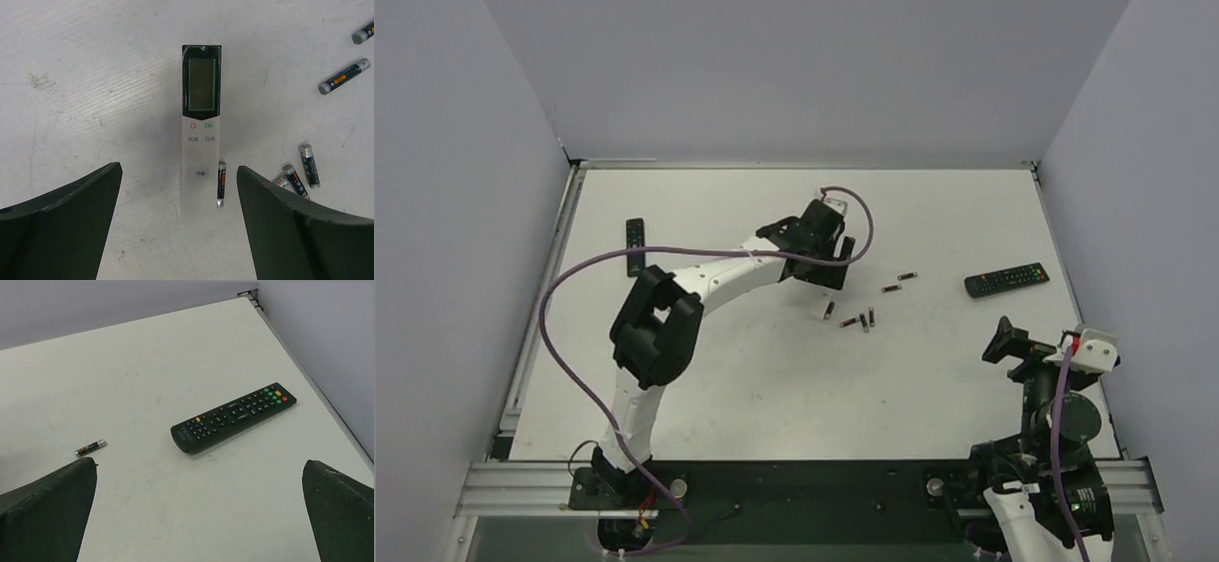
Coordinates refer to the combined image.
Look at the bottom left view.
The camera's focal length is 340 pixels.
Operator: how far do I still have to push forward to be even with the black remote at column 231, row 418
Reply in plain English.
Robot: That'd be 23 cm.
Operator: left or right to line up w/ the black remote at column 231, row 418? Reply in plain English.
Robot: Right.
